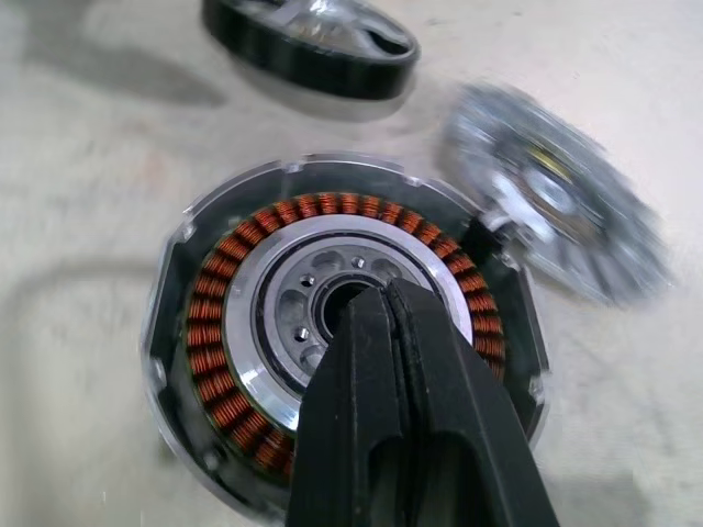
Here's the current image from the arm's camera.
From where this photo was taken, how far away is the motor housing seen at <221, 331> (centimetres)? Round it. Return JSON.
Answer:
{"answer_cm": 11}
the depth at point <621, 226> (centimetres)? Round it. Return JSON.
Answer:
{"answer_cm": 16}
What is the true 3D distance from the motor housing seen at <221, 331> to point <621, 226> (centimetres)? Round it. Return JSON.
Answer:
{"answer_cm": 14}
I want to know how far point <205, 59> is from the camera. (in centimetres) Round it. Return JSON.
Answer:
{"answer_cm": 18}
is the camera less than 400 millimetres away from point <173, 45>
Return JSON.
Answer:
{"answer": true}
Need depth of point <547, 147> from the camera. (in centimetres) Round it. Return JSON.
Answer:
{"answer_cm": 16}
